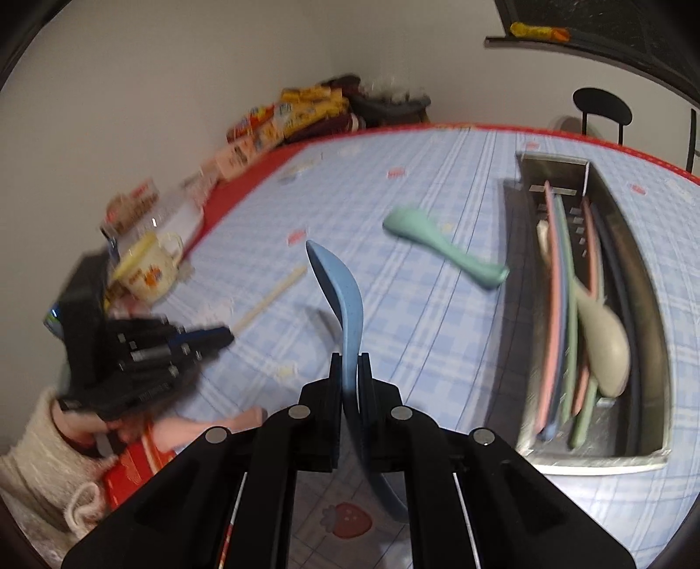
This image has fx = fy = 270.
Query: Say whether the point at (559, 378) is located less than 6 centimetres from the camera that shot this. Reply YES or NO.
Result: NO
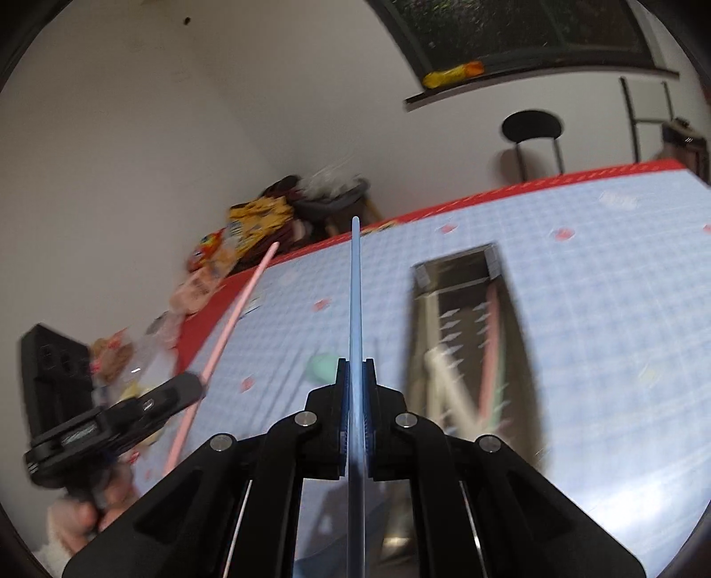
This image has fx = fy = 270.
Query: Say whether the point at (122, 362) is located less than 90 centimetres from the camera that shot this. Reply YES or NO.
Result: YES
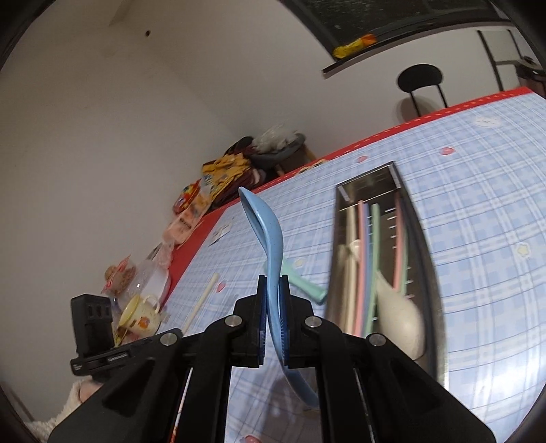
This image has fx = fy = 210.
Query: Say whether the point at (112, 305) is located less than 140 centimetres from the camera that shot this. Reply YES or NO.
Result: YES
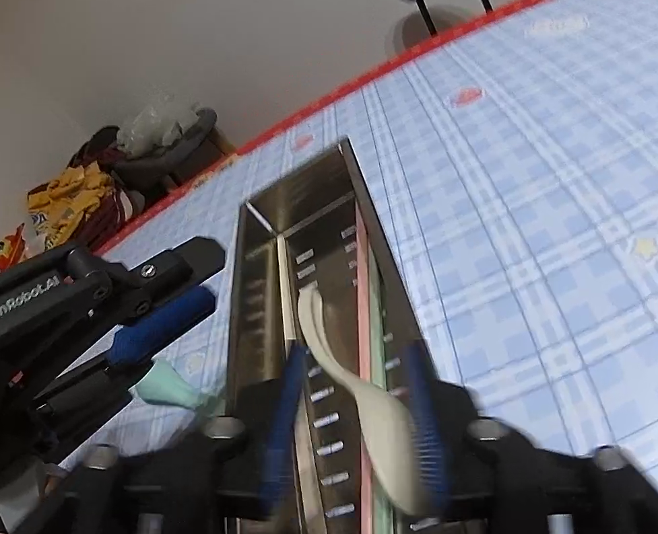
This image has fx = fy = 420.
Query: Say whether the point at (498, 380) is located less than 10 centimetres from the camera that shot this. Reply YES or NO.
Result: NO
